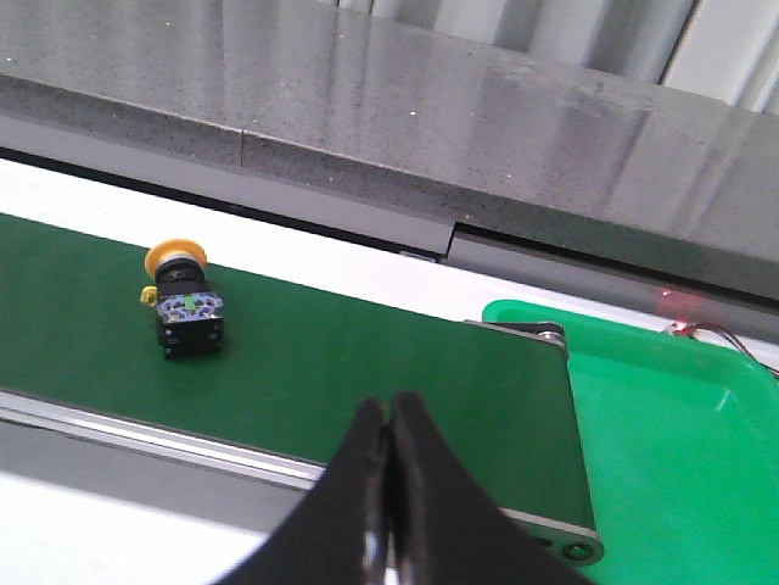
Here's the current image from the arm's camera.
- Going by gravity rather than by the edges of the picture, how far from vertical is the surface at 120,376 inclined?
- 90°
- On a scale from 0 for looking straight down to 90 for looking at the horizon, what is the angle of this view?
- 54°
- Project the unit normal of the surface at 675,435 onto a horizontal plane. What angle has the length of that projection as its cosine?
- 89°
